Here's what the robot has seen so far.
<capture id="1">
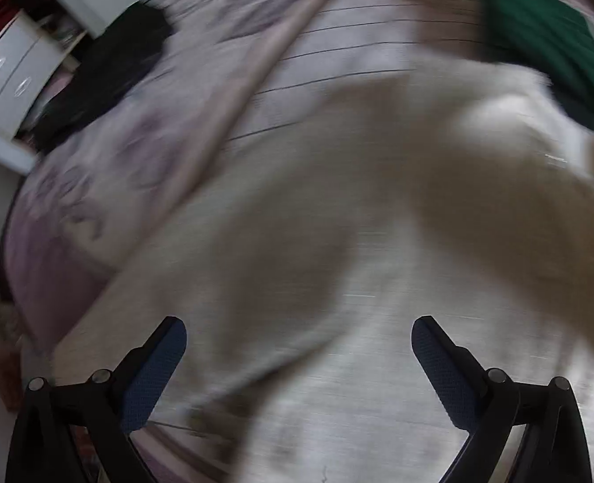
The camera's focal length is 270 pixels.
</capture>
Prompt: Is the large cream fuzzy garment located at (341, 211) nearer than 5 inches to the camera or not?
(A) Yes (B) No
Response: (B)

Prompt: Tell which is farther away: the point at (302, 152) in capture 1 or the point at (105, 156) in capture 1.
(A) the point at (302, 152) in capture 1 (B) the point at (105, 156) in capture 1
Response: (B)

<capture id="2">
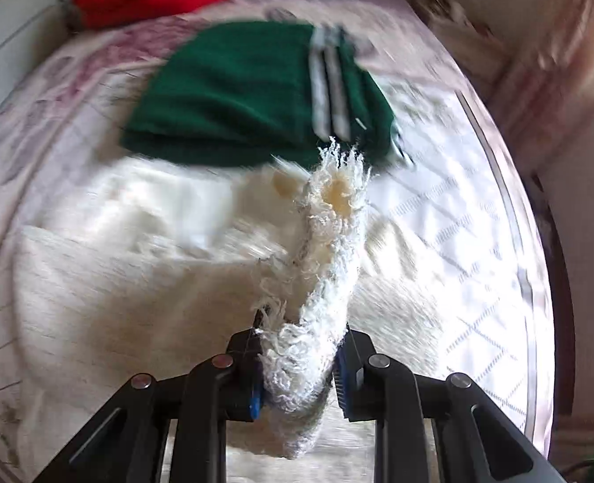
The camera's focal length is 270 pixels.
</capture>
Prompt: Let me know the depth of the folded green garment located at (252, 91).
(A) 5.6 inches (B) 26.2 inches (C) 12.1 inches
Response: (C)

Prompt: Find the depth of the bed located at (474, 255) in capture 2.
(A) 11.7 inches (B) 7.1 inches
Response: (A)

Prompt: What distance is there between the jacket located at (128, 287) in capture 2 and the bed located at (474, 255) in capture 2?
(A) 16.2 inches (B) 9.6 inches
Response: (A)

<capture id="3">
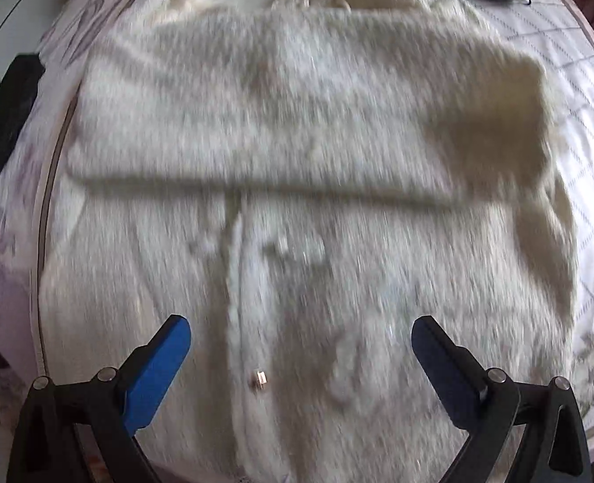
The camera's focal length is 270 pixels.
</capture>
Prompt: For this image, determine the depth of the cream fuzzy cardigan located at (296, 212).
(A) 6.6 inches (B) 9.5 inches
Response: (A)

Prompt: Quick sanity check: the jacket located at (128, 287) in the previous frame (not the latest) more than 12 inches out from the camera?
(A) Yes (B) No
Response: (B)

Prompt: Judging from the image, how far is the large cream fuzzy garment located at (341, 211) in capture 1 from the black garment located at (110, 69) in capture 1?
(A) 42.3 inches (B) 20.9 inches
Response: (B)

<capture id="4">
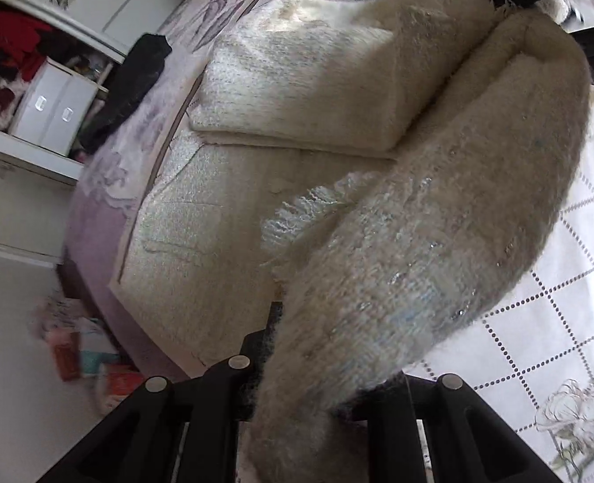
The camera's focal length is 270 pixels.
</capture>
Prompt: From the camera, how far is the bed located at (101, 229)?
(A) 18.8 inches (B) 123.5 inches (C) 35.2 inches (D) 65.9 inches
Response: (A)

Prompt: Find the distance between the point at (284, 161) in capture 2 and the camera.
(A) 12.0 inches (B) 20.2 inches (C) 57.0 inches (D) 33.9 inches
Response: (A)

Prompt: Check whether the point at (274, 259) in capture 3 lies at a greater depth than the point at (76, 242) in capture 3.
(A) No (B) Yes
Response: (A)

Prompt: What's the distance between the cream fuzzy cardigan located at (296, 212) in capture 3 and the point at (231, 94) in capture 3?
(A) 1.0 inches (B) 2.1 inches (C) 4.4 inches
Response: (C)

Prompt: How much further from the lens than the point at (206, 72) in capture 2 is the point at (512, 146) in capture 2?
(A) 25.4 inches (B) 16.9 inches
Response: (A)

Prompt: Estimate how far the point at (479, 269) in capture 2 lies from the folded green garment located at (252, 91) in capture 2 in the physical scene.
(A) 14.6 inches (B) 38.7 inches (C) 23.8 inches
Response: (A)

